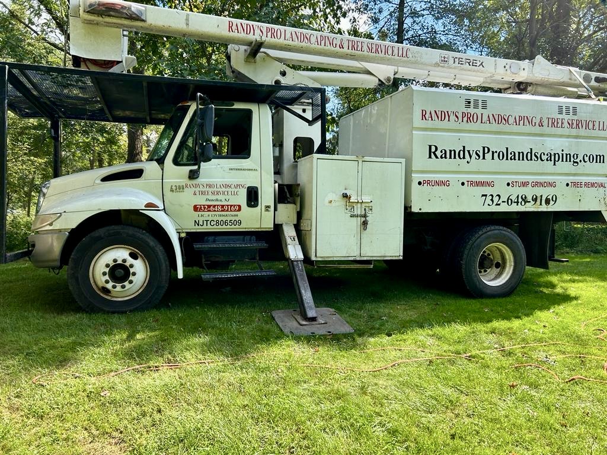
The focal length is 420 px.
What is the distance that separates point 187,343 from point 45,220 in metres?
2.36

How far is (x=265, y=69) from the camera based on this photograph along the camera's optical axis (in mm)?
5812

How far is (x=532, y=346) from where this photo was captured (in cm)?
405

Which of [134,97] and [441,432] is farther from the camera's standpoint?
[134,97]

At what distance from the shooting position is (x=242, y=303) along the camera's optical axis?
18.1 feet

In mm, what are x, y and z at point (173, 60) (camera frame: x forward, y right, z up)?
(8789, -2735, 3507)

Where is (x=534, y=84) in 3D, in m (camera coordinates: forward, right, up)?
(6.96, 3.84, 2.38)

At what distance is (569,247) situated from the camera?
12.3 metres

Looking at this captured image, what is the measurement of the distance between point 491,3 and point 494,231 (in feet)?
38.6

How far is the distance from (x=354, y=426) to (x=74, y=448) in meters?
1.64

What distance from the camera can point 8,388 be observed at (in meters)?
2.99

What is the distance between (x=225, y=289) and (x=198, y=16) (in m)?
3.71

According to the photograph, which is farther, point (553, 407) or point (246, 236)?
point (246, 236)

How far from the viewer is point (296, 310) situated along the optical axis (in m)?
5.20

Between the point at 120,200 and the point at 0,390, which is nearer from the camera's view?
the point at 0,390

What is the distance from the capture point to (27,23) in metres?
12.8

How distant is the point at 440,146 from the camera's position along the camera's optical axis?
557 cm

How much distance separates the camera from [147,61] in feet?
30.5

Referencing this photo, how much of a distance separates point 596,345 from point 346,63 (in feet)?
15.7

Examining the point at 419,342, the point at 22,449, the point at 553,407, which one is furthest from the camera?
the point at 419,342

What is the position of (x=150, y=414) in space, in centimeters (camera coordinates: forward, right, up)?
(271, -99, -121)

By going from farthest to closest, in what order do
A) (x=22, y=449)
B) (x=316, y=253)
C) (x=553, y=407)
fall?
(x=316, y=253), (x=553, y=407), (x=22, y=449)

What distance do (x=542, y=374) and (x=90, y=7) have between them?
5.77 m
